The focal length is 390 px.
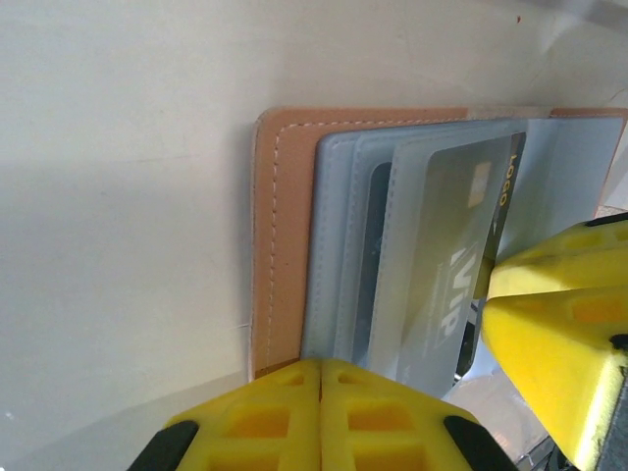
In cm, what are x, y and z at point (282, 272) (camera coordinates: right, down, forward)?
(-0.6, 0.7, 7.7)

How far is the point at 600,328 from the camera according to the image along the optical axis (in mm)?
83

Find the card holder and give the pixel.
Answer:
[279,226]

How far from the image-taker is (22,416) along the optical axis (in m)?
0.064

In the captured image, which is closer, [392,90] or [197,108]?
[197,108]

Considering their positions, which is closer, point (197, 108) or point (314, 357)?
point (197, 108)

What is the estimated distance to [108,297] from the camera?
6.5 cm

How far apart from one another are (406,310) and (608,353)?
43 mm

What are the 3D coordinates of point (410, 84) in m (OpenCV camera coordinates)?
(0.022, -0.034, 0.087)

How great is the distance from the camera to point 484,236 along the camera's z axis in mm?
115

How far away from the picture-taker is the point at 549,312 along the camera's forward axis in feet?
0.306

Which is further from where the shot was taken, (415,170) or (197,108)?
(415,170)

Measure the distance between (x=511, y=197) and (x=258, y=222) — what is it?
0.281 feet

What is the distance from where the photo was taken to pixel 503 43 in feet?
0.331

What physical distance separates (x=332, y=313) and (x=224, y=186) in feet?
0.120

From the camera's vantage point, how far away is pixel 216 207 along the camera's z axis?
2.78 inches

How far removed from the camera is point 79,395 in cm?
6.8
